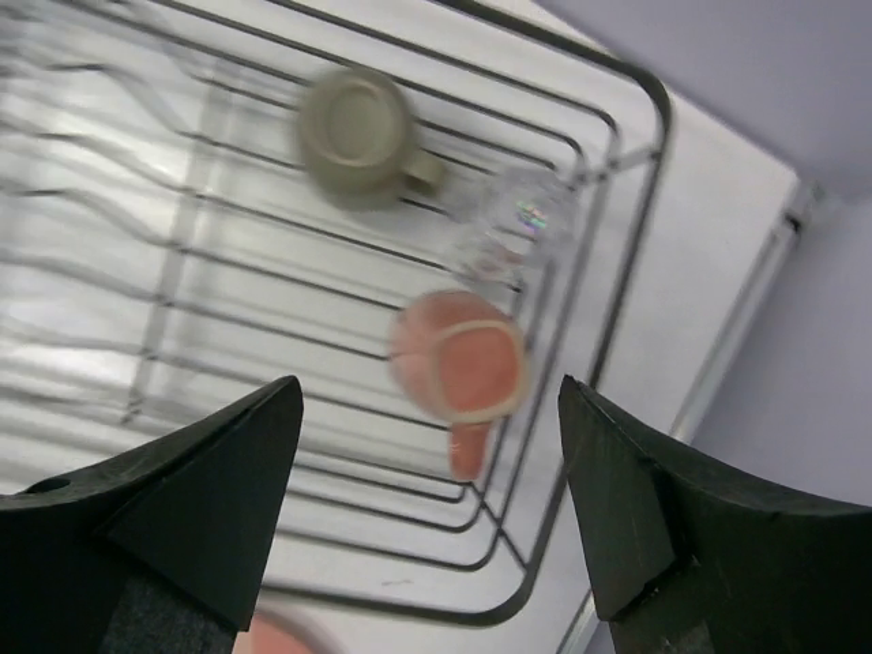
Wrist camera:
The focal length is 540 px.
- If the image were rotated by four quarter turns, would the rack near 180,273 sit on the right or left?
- Left
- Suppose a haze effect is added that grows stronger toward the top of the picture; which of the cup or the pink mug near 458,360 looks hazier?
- The cup
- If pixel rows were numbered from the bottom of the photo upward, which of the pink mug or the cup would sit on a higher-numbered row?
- The cup
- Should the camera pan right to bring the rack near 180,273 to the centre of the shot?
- No
